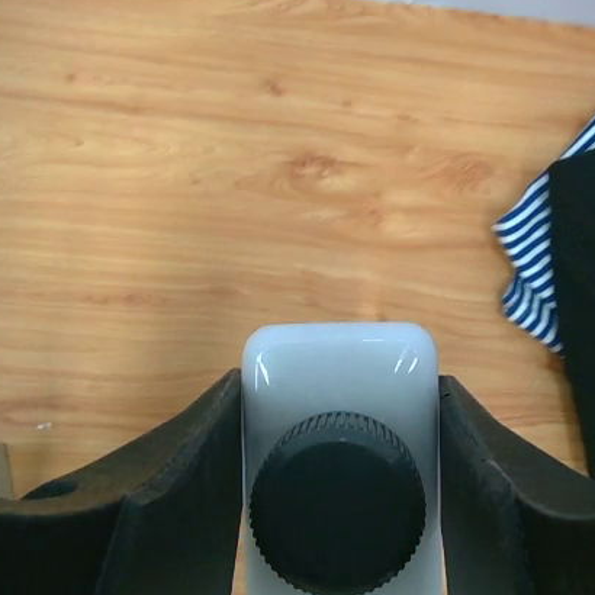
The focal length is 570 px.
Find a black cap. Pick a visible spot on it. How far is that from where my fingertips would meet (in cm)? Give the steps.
Where the fingertips would meet: at (345, 388), depth ≈ 14.9 cm
Black cap: at (337, 505), depth ≈ 10.8 cm
Ahead = object depth − fingertip depth = 10.8 − 14.9 = -4.1 cm
Right of the fingertips ≈ 0.0 cm
Down from the fingertips ≈ 1.7 cm
Distance = √(ahead² + right² + down²) = √((-4.1)² + 0.0² + 1.7²) = 4.4 cm
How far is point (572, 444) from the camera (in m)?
0.40
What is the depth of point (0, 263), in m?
0.39
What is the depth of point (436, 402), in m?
0.13
